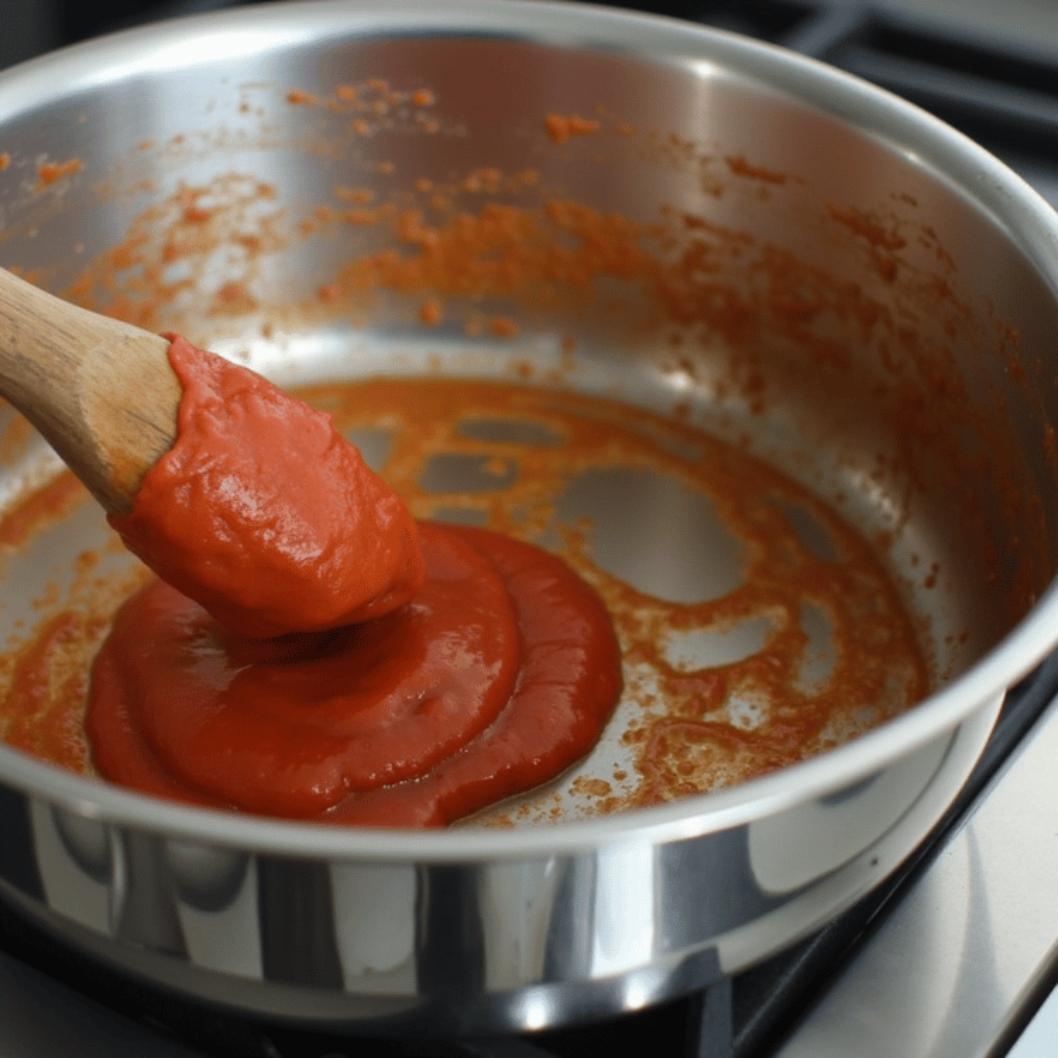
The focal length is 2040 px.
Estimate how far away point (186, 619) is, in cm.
41.2
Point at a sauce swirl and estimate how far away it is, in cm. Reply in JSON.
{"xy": [332, 631], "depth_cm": 40.6}
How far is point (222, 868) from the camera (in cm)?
28.6
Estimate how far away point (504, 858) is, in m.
0.281
